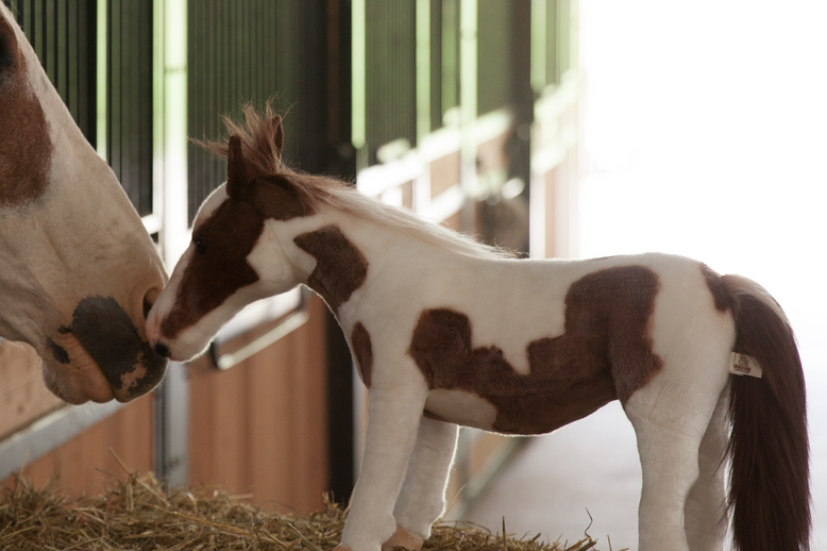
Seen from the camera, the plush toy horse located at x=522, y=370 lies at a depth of 1.7 m.
